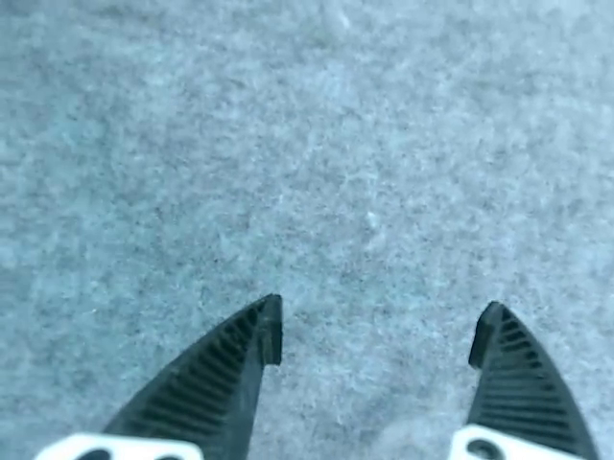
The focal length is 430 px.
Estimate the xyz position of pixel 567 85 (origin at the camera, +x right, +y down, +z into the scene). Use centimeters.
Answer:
(8.8, -5.1, 15.4)

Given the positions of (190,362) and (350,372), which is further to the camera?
(350,372)

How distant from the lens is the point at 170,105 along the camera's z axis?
5.60 inches

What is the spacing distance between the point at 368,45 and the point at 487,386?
0.115 metres

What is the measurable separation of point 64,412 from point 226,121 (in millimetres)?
102

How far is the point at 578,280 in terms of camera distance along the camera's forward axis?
0.482 ft

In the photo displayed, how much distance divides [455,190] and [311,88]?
0.060 m

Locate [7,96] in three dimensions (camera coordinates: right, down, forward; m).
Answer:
(-0.100, -0.043, 0.139)

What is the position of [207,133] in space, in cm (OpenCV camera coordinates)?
(-3.7, -3.2, 14.2)

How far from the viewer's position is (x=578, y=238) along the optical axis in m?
0.148

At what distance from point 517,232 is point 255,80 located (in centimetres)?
10.2

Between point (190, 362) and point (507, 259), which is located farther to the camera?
point (507, 259)

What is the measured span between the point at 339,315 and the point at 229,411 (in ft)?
0.193

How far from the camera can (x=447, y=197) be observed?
0.480 ft

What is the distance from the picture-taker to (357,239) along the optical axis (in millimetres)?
142

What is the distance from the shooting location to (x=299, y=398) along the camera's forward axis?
0.445 ft

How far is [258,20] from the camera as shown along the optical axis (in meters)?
0.148

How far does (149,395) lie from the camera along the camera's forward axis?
3.40 inches

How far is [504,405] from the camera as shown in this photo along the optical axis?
0.276 feet

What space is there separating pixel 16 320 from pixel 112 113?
71 mm
